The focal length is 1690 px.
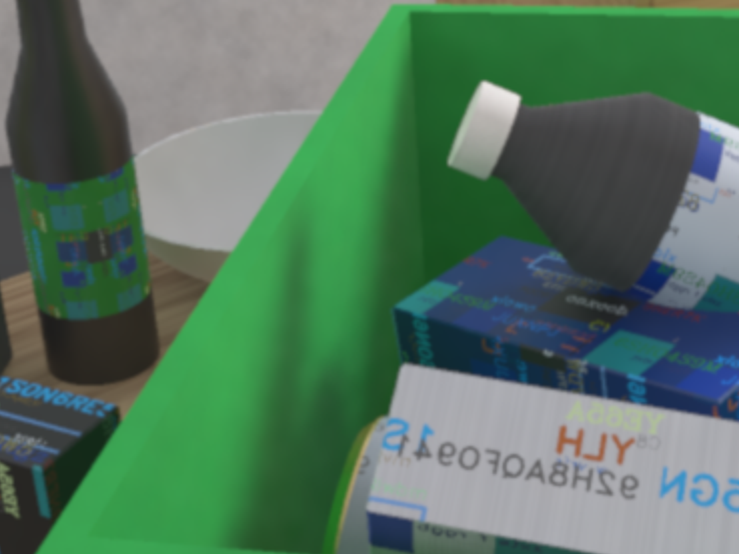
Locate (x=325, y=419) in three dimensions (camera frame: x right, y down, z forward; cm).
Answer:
(-1.5, 5.0, 59.6)

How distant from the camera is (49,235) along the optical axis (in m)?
0.838

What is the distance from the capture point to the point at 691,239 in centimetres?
53.6

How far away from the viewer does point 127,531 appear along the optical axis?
1.355ft

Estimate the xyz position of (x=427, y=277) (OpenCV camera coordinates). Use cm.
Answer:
(2.6, 0.0, 75.5)

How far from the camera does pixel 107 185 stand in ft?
2.727

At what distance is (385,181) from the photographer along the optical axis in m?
0.670

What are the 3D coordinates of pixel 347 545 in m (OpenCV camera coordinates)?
(-0.006, 0.075, 0.476)

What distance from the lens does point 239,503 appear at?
1.645 feet

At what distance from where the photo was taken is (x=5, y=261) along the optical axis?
8.913 feet

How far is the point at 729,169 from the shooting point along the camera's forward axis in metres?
0.539

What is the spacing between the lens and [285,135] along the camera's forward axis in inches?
41.59
